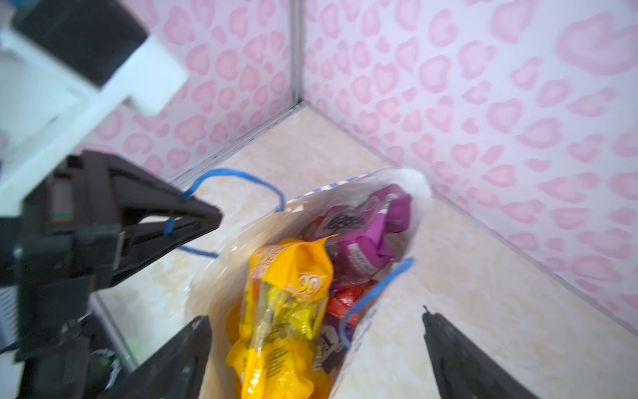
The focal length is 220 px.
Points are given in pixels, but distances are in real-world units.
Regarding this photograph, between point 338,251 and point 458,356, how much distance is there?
0.207m

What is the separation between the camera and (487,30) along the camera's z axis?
0.398m

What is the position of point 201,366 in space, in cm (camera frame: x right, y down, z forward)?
(-4.6, 6.1, 8.8)

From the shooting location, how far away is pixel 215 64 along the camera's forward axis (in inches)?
21.66

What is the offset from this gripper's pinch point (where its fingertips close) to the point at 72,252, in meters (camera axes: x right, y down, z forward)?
(-0.103, -0.030, 0.000)

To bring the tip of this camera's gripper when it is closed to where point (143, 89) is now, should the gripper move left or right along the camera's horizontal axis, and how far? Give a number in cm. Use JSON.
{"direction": "left", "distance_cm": 7.4}

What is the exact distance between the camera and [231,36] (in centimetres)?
54.3

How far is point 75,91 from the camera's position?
3.30 inches

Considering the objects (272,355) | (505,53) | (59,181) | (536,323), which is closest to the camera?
(59,181)

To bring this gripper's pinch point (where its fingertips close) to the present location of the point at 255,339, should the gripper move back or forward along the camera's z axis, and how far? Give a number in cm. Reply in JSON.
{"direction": "forward", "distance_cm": 10.5}

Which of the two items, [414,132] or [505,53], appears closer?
[505,53]

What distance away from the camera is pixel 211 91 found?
0.583 m

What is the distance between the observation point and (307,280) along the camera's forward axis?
22.5cm

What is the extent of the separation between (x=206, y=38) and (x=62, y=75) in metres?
0.544

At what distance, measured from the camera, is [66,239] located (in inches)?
3.59

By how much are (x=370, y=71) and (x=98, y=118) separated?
617 mm

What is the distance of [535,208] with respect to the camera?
502 mm

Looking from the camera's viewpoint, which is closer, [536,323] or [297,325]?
[297,325]

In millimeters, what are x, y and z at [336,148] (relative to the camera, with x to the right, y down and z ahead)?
(60, -149, 688)

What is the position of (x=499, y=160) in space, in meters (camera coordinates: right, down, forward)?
(0.408, -0.084, 0.498)

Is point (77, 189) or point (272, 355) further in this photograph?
point (272, 355)

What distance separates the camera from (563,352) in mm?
452

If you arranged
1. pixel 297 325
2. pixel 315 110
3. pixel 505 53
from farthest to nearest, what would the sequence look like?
pixel 315 110 → pixel 505 53 → pixel 297 325

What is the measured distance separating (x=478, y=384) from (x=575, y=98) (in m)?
0.537

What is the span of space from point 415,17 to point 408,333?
0.601 meters

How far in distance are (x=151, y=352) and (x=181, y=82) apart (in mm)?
489

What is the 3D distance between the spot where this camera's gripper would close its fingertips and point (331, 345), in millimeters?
271
